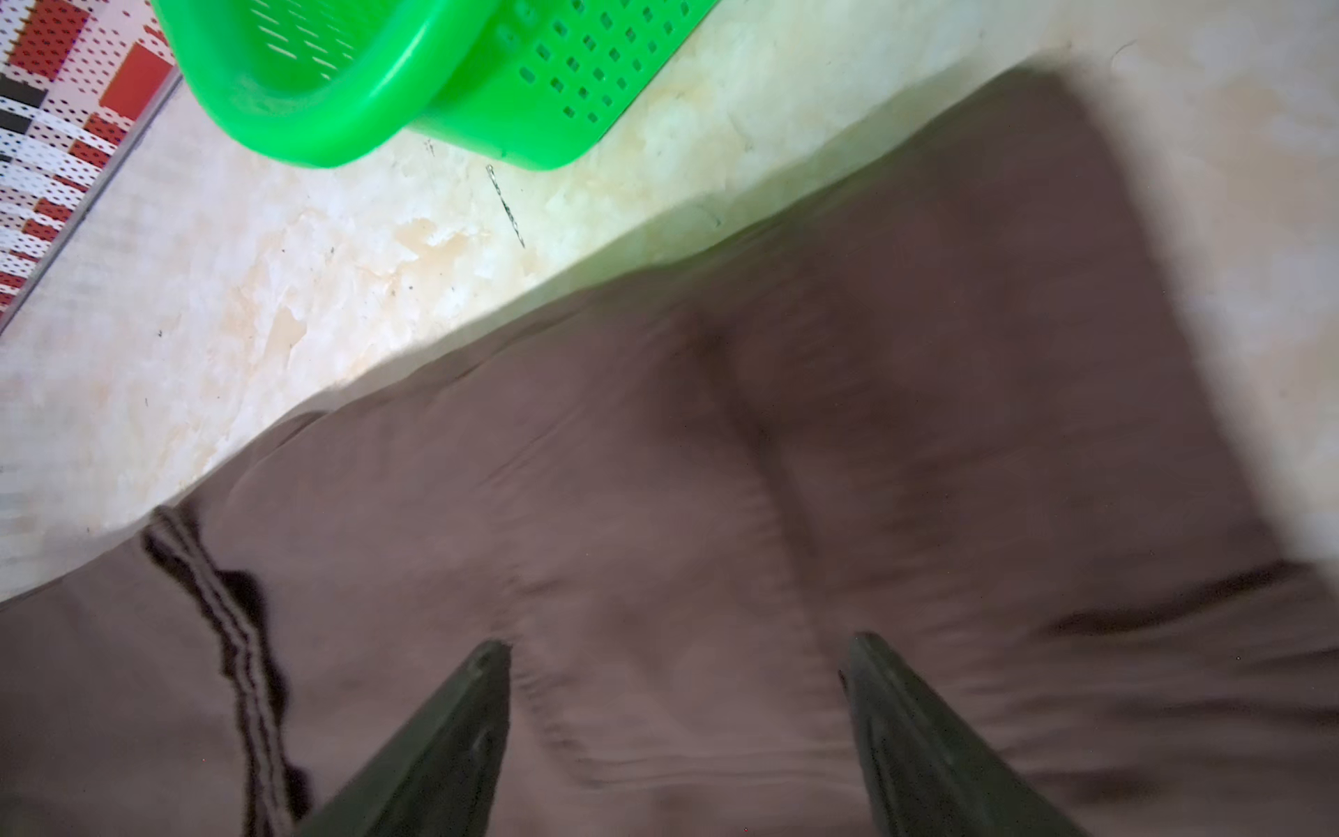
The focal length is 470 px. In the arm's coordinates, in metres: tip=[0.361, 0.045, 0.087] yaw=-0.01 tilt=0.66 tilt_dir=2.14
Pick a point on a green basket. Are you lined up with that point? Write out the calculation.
Green basket: at (509, 77)
Where the gripper would land if lowered straight down: (746, 599)
Offset right in the image ≈ -0.057 m
Offset up in the image ≈ 0.143 m
Image right, in the arm's axes = (cos(yaw), sin(yaw)) = (cos(-0.01), sin(-0.01)) = (1.000, -0.010)
Image up, in the arm's axes = (-sin(yaw), cos(yaw)) = (0.010, 1.000)
Move = offset right · image right + offset up · image up = -0.057 · (1.000, -0.010) + 0.143 · (0.010, 1.000) = (-0.056, 0.144) m
New position = tip + move = (0.361, 0.045) + (-0.056, 0.144) = (0.305, 0.189) m
Length of the move = √((-0.056)² + 0.144²) = 0.155 m
Lined up (within 0.02 m)? 0.155 ≥ 0.02, so no
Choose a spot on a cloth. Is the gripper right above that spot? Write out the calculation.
Cloth: at (881, 420)
Where the gripper would land if lowered straight down: (746, 599)
Offset right in the image ≈ 0.040 m
Offset up in the image ≈ 0.053 m
Image right, in the arm's axes = (cos(yaw), sin(yaw)) = (cos(-0.01), sin(-0.01)) = (1.000, -0.010)
Image up, in the arm's axes = (-sin(yaw), cos(yaw)) = (0.010, 1.000)
Move = offset right · image right + offset up · image up = 0.040 · (1.000, -0.010) + 0.053 · (0.010, 1.000) = (0.041, 0.053) m
New position = tip + move = (0.361, 0.045) + (0.041, 0.053) = (0.402, 0.098) m
Length of the move = √(0.041² + 0.053²) = 0.067 m
Lined up (within 0.02 m)? 0.067 ≥ 0.02, so no
